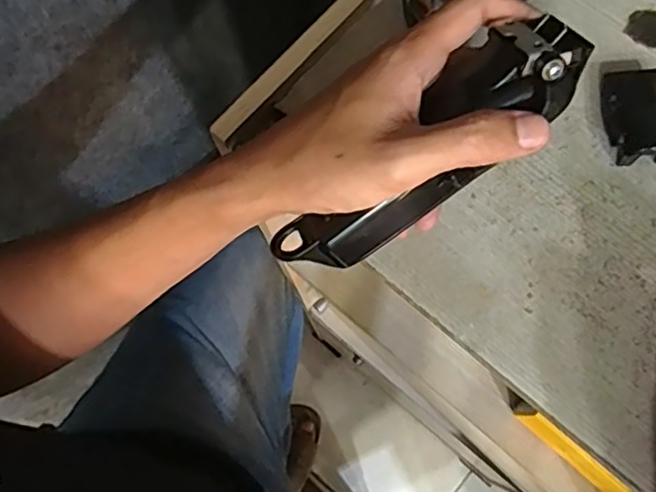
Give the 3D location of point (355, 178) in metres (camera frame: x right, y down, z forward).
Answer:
(0.012, -0.030, 0.285)

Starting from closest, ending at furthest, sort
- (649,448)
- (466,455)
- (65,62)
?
1. (649,448)
2. (65,62)
3. (466,455)

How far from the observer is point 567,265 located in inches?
13.32

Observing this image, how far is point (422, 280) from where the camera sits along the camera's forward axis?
13.51 inches

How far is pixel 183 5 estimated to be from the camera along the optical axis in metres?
0.67

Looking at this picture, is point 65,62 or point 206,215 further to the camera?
point 65,62

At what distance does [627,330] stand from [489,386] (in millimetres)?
271

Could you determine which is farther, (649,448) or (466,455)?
(466,455)

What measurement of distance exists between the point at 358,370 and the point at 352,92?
972 millimetres

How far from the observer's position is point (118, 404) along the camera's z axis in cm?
63.1

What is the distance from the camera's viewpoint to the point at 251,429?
25.14 inches

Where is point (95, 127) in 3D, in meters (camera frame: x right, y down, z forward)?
(-0.247, -0.127, 0.672)

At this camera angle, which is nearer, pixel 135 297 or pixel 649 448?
pixel 649 448

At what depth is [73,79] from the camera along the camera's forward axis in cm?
60.0

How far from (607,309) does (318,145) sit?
0.17 meters

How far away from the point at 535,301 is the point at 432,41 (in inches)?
5.68

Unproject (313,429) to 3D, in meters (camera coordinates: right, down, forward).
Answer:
(-0.024, 0.298, 1.050)

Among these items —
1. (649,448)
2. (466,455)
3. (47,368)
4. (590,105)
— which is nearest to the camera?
(649,448)

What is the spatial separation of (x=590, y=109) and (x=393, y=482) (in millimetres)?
950

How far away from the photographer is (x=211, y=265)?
708 mm

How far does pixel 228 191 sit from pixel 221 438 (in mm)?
365

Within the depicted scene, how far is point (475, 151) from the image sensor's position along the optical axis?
0.27m

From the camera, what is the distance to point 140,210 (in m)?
0.34
